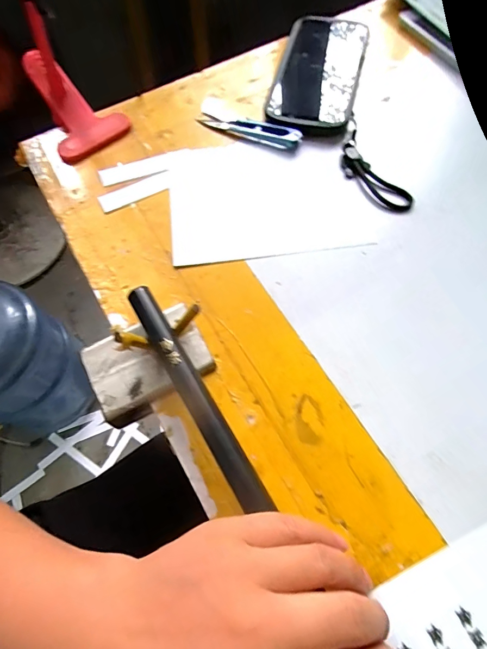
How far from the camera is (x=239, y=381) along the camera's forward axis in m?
0.262

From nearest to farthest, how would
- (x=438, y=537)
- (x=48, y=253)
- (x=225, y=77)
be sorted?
1. (x=438, y=537)
2. (x=225, y=77)
3. (x=48, y=253)

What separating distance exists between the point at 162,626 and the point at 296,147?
0.357 m

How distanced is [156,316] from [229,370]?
0.206 feet

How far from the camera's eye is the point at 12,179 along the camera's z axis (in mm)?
1312

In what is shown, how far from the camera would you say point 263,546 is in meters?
0.177

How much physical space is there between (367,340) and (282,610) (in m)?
0.173

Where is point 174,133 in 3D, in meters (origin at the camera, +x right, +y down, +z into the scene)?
(-0.066, -0.185, 0.365)

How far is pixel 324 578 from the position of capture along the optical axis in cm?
17.1

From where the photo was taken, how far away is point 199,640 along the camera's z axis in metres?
0.149

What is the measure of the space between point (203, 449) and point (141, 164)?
259mm

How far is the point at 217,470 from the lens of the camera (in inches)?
9.43

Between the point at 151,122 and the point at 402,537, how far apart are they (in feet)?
1.302

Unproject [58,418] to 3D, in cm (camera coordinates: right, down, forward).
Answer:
(-46.2, 23.6, 94.4)

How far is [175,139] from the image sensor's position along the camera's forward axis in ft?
1.186

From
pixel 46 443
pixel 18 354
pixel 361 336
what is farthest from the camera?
pixel 46 443

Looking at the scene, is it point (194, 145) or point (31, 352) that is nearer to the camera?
point (194, 145)

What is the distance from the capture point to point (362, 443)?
0.800 ft

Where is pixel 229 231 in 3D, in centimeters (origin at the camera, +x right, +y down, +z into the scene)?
(-1.3, -8.6, 34.7)

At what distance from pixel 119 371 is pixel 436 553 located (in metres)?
0.225

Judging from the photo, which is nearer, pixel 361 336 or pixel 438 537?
pixel 438 537

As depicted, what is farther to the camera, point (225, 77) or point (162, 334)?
point (225, 77)

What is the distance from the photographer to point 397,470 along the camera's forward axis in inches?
9.32
